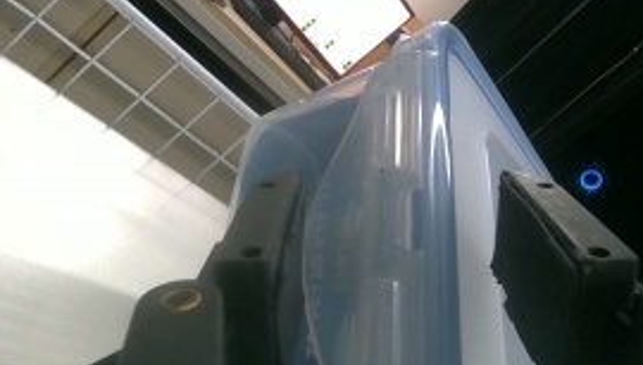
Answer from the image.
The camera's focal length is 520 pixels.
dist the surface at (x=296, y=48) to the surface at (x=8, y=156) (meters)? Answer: Around 1.56 m.
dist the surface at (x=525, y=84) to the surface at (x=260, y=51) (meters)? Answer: Around 0.70 m.
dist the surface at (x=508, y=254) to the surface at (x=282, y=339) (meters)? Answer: Around 0.05 m.
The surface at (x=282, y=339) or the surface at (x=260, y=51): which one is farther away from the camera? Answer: The surface at (x=260, y=51) is farther.
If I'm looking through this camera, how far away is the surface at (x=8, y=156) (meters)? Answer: Maybe 0.18 m.
